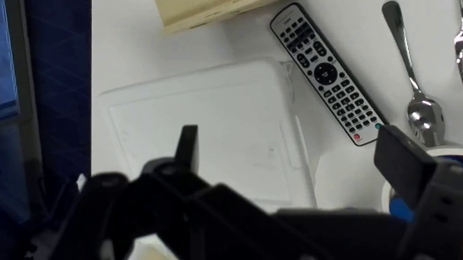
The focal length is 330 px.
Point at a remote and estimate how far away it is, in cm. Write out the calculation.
Pixel: (356, 113)
Edge pixels: (312, 86), (344, 64)
Size in the image = √((344 - 312)² + (86 - 64)²) = 39 px
Physical size ≈ 5.0 cm
Distance = focal length × physical size / size in the image = 330 × 5.0 / 39 = 42.3 cm
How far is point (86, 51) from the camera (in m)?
1.876
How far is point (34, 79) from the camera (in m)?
2.297
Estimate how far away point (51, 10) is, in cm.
193.1
